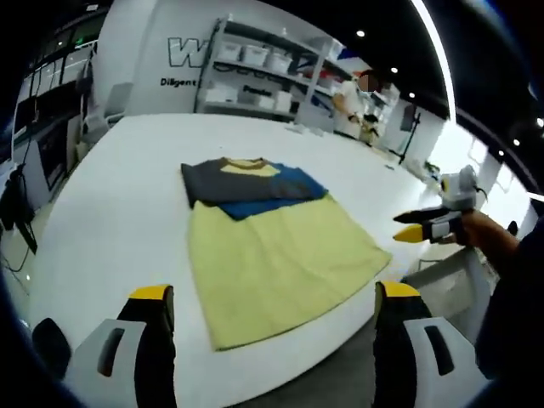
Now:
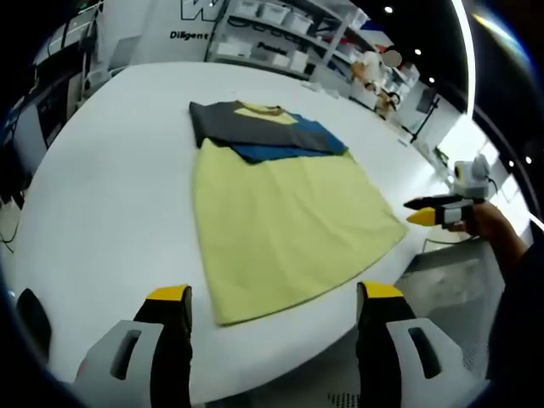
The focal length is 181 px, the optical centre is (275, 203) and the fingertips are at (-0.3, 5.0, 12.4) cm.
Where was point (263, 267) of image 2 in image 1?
[251, 305]
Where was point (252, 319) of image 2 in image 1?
[244, 344]
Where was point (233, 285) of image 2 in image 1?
[227, 319]
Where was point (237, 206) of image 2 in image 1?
[226, 259]
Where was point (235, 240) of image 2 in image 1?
[226, 286]
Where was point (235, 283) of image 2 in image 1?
[228, 317]
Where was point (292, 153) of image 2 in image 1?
[273, 205]
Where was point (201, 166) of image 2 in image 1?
[194, 226]
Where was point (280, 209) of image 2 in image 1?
[263, 258]
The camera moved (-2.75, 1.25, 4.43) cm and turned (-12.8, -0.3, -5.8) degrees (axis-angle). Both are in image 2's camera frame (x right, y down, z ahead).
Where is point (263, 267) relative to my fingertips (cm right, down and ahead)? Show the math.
Match in image 1: (251, 305)
Lens distortion: too large to triangulate
Estimated depth ≈ 16.7 cm
Right of the camera ≈ -1.2 cm
Down from the camera ≈ 6.2 cm
Offset = (right, down, depth) - fingertips = (-1.2, 6.2, 16.7) - (-0.3, 5.0, 12.4) = (-0.9, 1.2, 4.3) cm
Would the fingertips close on that exact spot? no
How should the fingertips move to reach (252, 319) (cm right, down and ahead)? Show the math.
Match in image 1: (244, 344)
Lens distortion: too large to triangulate
Estimated depth ≈ 13.2 cm
Right of the camera ≈ -2.1 cm
Down from the camera ≈ 10.0 cm
Offset = (right, down, depth) - fingertips = (-2.1, 10.0, 13.2) - (-0.3, 5.0, 12.4) = (-1.8, 5.0, 0.8) cm
Would the fingertips close on that exact spot? no
